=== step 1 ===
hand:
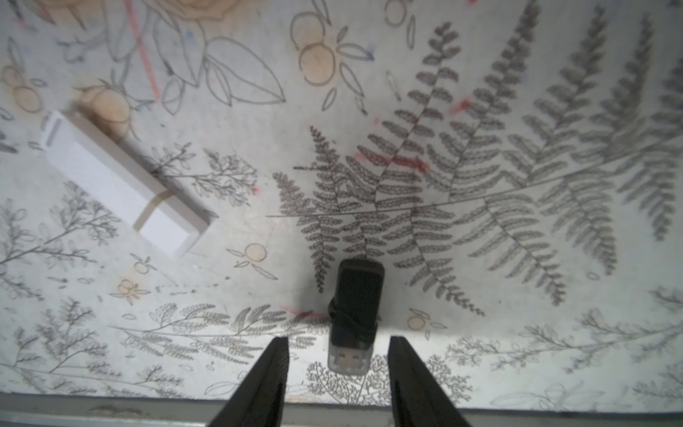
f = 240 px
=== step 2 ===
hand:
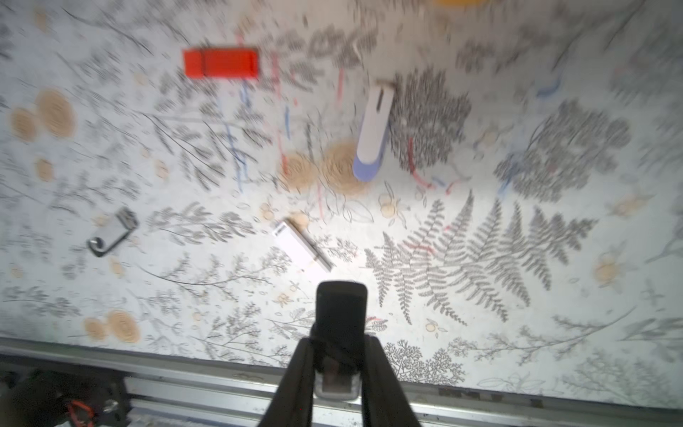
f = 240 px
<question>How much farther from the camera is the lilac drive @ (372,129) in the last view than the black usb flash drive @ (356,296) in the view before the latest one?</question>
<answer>6.9 centimeters.</answer>
